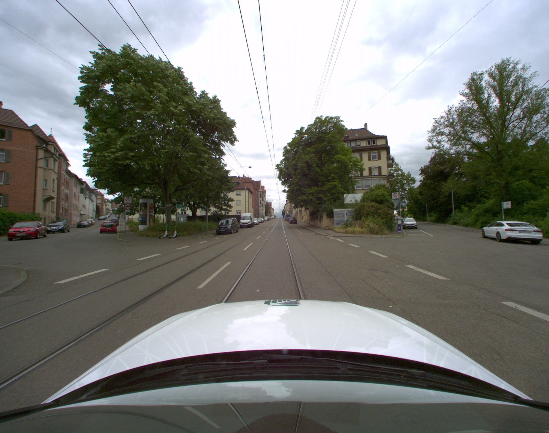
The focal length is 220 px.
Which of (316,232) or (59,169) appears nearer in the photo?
(316,232)

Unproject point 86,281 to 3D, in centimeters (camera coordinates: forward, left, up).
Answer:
(582, 492, -168)

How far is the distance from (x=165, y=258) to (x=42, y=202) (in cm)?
3890

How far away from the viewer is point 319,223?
31.5 metres

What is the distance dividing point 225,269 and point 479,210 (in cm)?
3818

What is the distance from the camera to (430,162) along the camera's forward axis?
49500mm

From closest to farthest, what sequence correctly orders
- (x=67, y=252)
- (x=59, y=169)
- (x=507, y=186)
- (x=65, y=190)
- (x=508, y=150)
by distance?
(x=67, y=252)
(x=508, y=150)
(x=507, y=186)
(x=59, y=169)
(x=65, y=190)

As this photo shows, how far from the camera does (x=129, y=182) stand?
1911cm

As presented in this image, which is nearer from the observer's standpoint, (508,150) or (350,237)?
(350,237)

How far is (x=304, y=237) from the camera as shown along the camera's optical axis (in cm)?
1735

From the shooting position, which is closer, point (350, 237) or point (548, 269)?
point (548, 269)

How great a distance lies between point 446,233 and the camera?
20475mm

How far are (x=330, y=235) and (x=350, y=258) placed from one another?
11.9 meters

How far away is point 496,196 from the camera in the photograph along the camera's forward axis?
2590 centimetres

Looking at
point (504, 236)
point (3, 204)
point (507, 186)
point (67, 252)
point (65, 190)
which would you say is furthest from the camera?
point (65, 190)

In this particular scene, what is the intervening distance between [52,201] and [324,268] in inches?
1979

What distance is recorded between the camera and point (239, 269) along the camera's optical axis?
6.85 m

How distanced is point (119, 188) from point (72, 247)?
25.7 feet

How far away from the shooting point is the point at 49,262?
8.69 metres

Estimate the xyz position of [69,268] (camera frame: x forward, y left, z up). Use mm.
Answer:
(7508, 6917, -1745)

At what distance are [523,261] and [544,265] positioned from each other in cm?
61

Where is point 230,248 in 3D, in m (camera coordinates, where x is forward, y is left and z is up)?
(11.56, 2.31, -1.70)

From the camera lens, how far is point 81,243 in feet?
51.0
